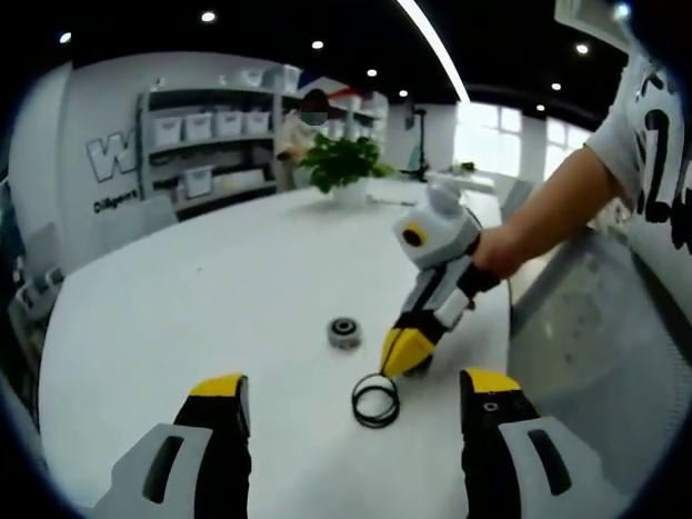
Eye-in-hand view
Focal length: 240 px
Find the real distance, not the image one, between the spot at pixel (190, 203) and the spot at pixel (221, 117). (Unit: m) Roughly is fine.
I get 0.9 m.
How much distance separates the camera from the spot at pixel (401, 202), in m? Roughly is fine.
The camera is 1.0 m from the spot at pixel (401, 202).
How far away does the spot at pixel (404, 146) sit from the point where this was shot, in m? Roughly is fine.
Roughly 4.5 m from the viewpoint.
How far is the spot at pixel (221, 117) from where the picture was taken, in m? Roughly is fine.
The depth is 1.7 m.
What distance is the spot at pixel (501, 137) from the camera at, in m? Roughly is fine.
The depth is 3.7 m.
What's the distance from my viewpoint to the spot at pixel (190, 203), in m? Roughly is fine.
Roughly 1.8 m from the viewpoint.
